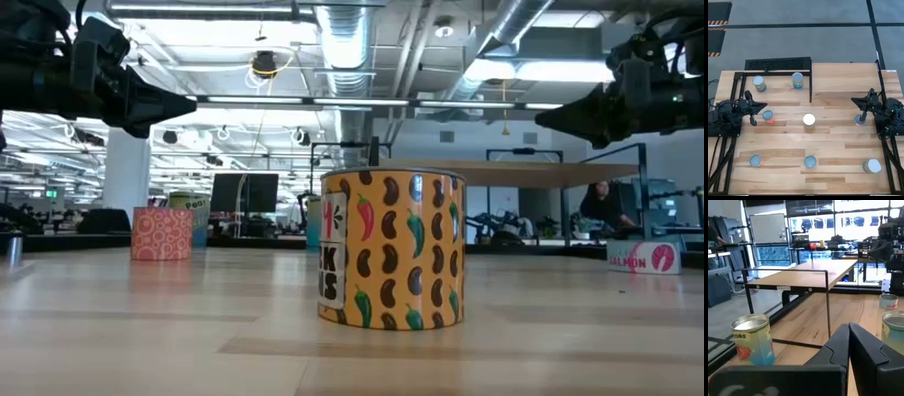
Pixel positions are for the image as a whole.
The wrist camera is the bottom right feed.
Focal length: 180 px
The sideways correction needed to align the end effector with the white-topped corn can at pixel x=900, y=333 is 0.106 meters to the right.
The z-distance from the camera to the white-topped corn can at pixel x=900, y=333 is 0.297 meters.
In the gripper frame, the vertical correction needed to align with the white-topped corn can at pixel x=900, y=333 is 0.099 meters down.
